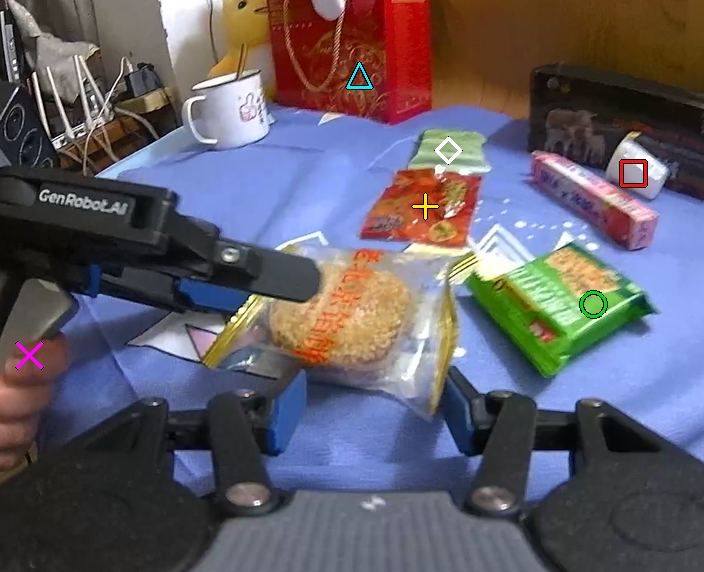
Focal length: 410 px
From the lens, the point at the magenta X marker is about 13 cm away.
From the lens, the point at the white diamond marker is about 32 cm away.
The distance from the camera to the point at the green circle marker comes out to 16 cm.
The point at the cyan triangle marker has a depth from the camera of 46 cm.
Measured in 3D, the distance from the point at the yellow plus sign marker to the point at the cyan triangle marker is 27 cm.
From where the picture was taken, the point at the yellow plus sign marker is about 27 cm away.
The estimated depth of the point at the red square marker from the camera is 27 cm.
